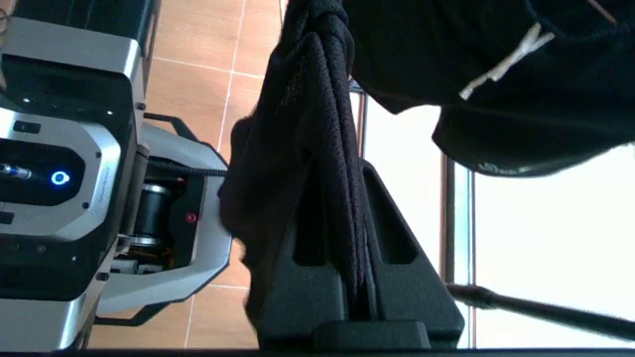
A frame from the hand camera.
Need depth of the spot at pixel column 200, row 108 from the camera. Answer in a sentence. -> Measured from the camera, the spot at pixel column 200, row 108 is 115.7 centimeters away.
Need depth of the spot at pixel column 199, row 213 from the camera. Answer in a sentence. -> Measured from the camera, the spot at pixel column 199, row 213 is 89.5 centimeters away.
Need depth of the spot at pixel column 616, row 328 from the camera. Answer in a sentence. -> Measured from the camera, the spot at pixel column 616, row 328 is 27.8 centimeters away.
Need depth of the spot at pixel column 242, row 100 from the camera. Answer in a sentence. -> Measured from the camera, the spot at pixel column 242, row 100 is 118.4 centimeters away.
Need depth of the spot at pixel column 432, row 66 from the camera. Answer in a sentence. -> Measured from the camera, the spot at pixel column 432, row 66 is 52.0 centimeters away.
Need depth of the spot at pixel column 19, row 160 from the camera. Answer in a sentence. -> Measured from the camera, the spot at pixel column 19, row 160 is 37.0 centimeters away.
